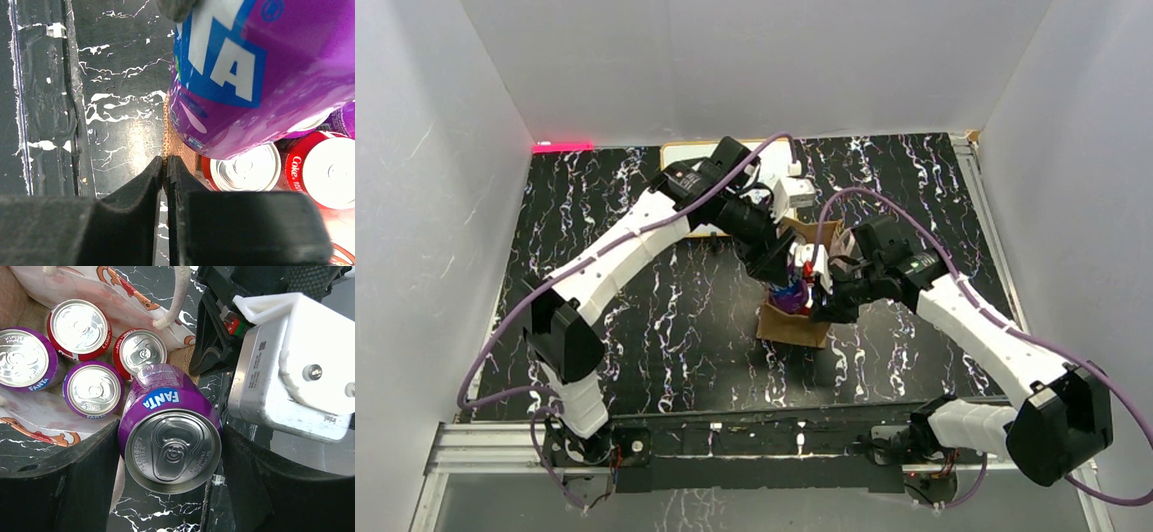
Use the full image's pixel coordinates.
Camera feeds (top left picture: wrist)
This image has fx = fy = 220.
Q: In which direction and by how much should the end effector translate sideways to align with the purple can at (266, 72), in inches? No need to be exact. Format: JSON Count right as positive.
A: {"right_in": 1}
